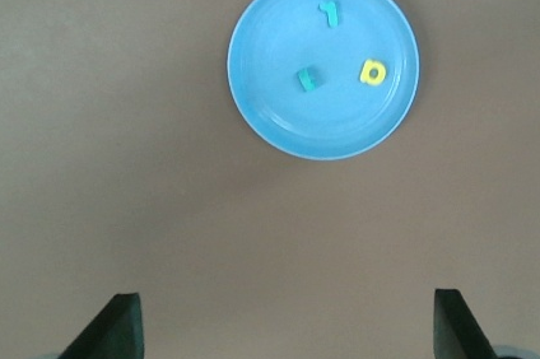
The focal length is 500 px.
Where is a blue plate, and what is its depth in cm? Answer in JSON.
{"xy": [322, 52], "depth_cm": 52.3}
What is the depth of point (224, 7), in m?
0.516
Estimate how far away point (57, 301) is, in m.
0.633
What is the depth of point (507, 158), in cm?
55.9
